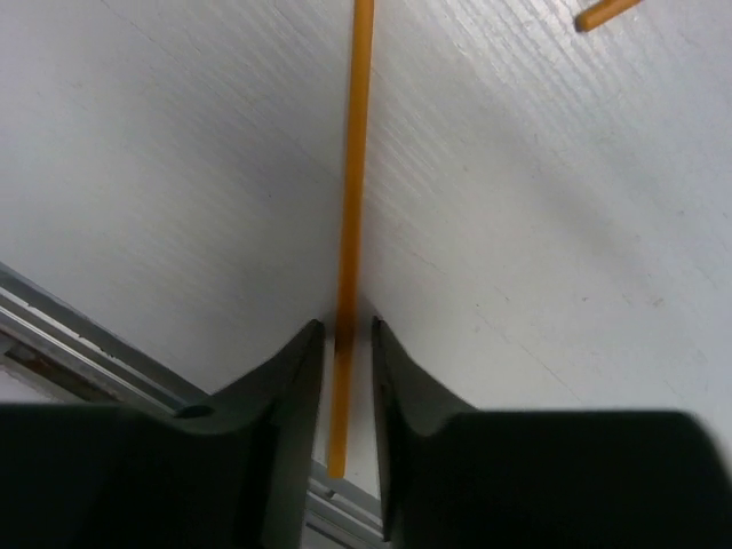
camera-nearest of the wooden chopstick at (353,172) and the spot at pixel (373,445): The wooden chopstick at (353,172).
range to the metal rail at (81,331): 15.3cm.
viewer distance to the spot at pixel (498,195): 12.5cm.
range the metal rail at (81,331) to the wooden chopstick at (353,172): 11.0cm.
the spot at pixel (526,118) compared to the spot at pixel (344,382), nearer: The spot at pixel (526,118).
farther target (the spot at pixel (315,168), the spot at pixel (23,296)): The spot at pixel (23,296).
camera-to-spot at pixel (81,283) distance: 14.2cm.
